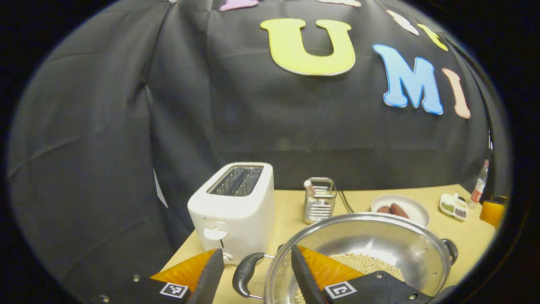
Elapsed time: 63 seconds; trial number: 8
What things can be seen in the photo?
There is a white toaster, a metal pot with dark handles, a metal grater, a white plate with food on it, an orange item at the right, and colourful letters on a dark cloth.

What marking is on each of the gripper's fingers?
A small black-and-white square marker

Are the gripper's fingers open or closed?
Open

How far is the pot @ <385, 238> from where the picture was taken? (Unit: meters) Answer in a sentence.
The scene depth at the pot @ <385, 238> is 0.199 m.

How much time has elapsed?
The elapsed time is 63 seconds.

